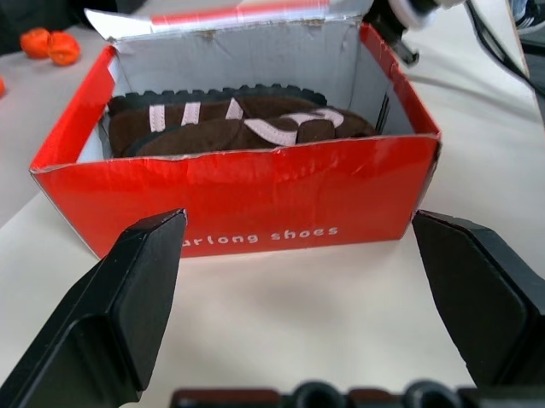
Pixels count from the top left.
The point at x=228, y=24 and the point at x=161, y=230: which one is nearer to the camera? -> The point at x=161, y=230.
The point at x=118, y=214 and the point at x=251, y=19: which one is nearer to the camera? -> The point at x=118, y=214.
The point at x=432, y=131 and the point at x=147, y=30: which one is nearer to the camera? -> The point at x=432, y=131.
